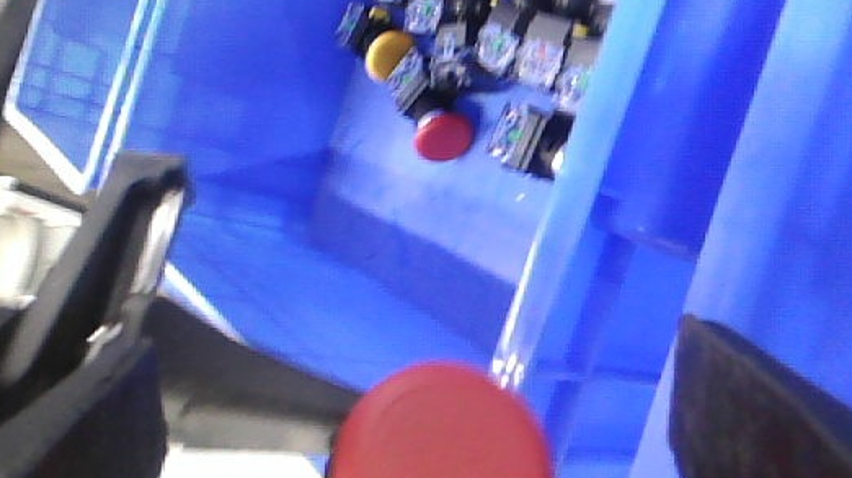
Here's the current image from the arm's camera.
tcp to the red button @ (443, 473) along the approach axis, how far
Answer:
0.6cm
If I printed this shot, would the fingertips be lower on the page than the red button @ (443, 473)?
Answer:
no
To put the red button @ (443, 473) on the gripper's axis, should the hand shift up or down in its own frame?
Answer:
down
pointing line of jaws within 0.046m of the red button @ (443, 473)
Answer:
yes
